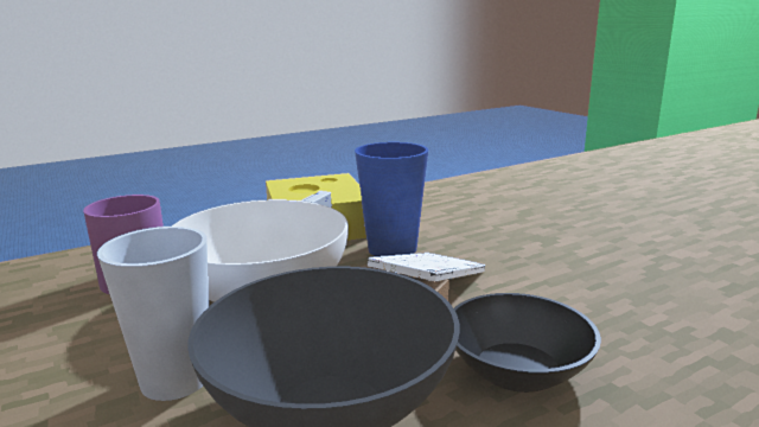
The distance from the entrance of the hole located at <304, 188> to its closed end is 6 mm.
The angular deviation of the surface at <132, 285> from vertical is 6°.
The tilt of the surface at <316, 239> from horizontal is 58°.
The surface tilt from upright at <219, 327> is 22°.
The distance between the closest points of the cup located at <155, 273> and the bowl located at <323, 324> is 9 mm.
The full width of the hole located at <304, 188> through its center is 39 mm.
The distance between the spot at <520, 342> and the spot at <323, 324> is 154 mm.
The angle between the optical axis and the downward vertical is 71°.
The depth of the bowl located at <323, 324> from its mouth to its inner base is 64 mm.
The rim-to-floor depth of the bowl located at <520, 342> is 31 mm.
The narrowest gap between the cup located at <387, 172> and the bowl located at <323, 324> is 161 mm.
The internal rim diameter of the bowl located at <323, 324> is 158 mm.
